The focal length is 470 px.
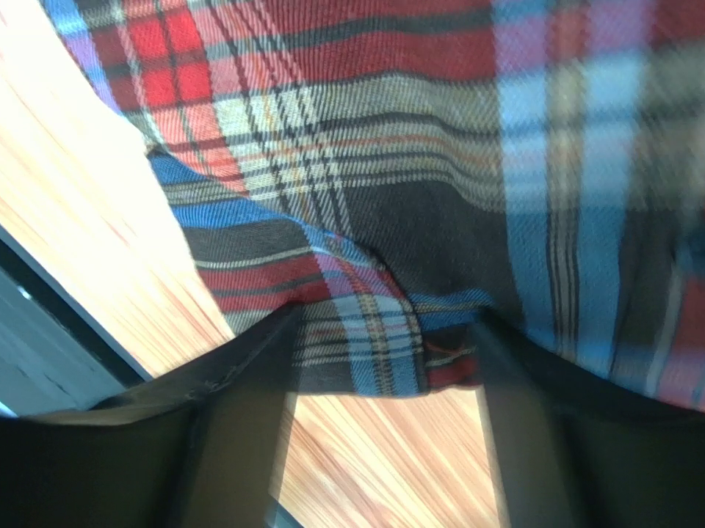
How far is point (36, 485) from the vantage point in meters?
0.046

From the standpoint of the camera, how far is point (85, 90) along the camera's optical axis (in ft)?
0.526

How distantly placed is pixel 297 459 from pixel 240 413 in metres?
0.194

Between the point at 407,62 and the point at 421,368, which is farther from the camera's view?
the point at 421,368

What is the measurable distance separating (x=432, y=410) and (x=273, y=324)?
10.8 cm

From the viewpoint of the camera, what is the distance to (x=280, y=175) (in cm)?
12.0

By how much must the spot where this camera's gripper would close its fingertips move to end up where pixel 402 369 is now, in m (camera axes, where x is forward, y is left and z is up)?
(0.001, -0.005, -0.017)

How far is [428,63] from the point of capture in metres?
0.099

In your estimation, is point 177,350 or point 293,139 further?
point 177,350

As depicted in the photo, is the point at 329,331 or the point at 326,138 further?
the point at 329,331

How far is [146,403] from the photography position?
0.247 ft

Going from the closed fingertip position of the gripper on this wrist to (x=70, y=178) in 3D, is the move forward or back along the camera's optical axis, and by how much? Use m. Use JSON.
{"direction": "forward", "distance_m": 0.039}

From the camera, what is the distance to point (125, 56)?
112mm

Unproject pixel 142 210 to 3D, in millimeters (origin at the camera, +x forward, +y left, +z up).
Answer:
(186, 79, 21)

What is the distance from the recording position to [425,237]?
4.89 inches

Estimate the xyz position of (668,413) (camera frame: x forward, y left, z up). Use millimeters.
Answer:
(62, -44, -21)

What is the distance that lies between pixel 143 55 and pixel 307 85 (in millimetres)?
39

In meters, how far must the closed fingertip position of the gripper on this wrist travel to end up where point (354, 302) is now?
0.014

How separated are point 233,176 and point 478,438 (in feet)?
0.514

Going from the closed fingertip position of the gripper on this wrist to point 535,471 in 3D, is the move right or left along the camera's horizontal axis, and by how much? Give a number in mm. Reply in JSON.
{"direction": "right", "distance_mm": 21}

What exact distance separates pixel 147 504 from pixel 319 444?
0.198 m

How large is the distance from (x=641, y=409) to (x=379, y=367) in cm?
9.3

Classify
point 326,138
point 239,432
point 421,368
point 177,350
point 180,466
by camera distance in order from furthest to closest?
point 177,350 → point 421,368 → point 326,138 → point 239,432 → point 180,466

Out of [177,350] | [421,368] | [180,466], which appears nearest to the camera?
[180,466]

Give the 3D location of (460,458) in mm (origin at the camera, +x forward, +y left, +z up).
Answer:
(220, -51, -92)

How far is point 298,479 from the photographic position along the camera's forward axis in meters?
0.282

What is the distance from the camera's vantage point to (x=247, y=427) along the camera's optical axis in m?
0.096
